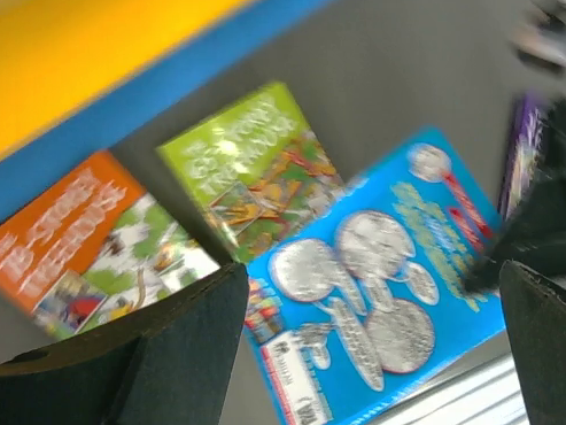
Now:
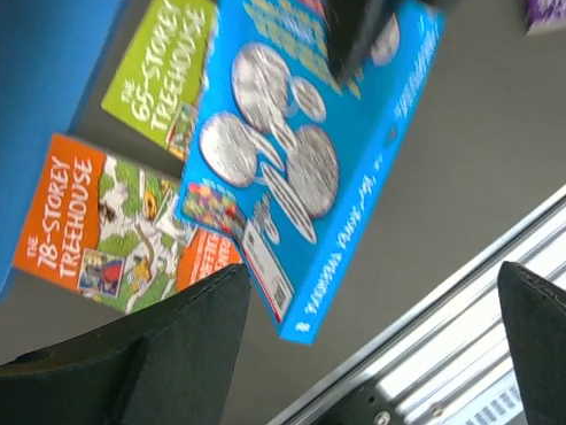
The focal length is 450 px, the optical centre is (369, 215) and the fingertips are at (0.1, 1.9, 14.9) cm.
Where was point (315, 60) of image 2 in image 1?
[444, 262]
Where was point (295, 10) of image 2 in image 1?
[444, 222]
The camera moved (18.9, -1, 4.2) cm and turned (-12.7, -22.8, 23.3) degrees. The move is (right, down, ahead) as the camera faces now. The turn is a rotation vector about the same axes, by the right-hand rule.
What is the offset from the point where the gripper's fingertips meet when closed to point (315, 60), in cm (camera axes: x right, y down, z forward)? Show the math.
Match in image 1: (444, 262)
Lens distortion: small
Without the rotation = (444, 262) rotated by (12.7, 22.8, -23.3) degrees = (644, 82)
Shift in x = 644 − 315 = 329 px
Pixels from centre = 644 − 369 = 275 px
Depth = (focal length × move right − pixels from centre × move ahead) ÷ shift = (450 × 18.9 − 275 × 4.2) ÷ 329 = (8505 − 1155) ÷ 329 = 7350 ÷ 329 = 22.3 cm
Right of the camera = (x − centre x) × depth ÷ focal length = (315 − 369) × 22.3 ÷ 450 = -2.7 cm
Down from the camera = (y − centre y) × depth ÷ focal length = (60 − 215) × 22.3 ÷ 450 = -7.7 cm
Offset = (right, down, depth) − fingertips = (-2.7, -7.7, 22.3) − (0.1, 1.9, 14.9) = (-2.8, -9.6, 7.4) cm
If I closed now, would that point be between the fingertips? no
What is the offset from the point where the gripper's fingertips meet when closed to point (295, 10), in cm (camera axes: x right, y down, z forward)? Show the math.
Match in image 1: (444, 222)
Lens distortion: small
Without the rotation = (444, 222) rotated by (12.7, 22.8, -23.3) degrees = (627, 37)
Shift in x = 627 − 295 = 332 px
Pixels from centre = 627 − 369 = 258 px
Depth = (focal length × move right − pixels from centre × move ahead) ÷ shift = (450 × 18.9 − 258 × 4.2) ÷ 332 = (8505 − 1083.6) ÷ 332 = 7421.4 ÷ 332 = 22.4 cm
Right of the camera = (x − centre x) × depth ÷ focal length = (295 − 369) × 22.4 ÷ 450 = -3.7 cm
Down from the camera = (y − centre y) × depth ÷ focal length = (10 − 215) × 22.4 ÷ 450 = -10.2 cm
Offset = (right, down, depth) − fingertips = (-3.7, -10.2, 22.4) − (0.1, 1.9, 14.9) = (-3.8, -12.1, 7.5) cm
If I closed now, would that point be between the fingertips? no
